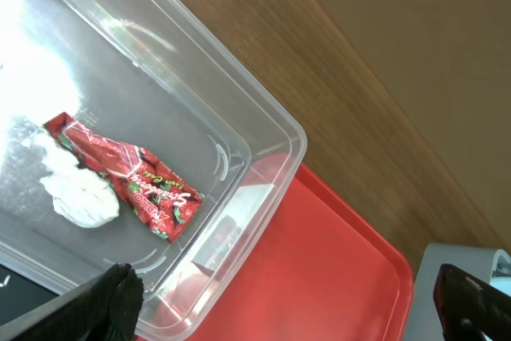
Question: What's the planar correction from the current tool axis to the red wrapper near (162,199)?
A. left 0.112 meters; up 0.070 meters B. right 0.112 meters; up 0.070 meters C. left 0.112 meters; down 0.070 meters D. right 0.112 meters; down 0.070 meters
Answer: C

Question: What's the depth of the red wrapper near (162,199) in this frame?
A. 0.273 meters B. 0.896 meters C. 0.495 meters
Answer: A

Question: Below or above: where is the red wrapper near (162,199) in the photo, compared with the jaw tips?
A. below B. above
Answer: B

